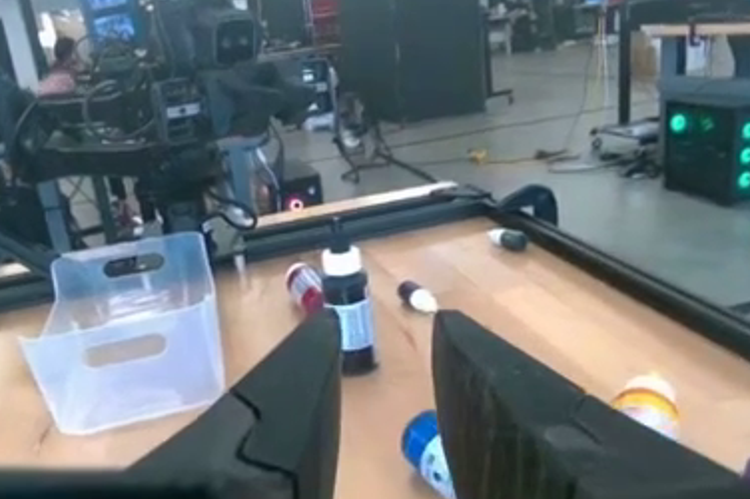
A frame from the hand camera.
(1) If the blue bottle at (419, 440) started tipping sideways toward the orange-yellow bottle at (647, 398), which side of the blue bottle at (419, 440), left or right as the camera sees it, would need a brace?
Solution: Right
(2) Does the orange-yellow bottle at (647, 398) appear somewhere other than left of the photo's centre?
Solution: Yes
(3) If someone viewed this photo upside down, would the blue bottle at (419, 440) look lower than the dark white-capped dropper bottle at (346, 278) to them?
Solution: No
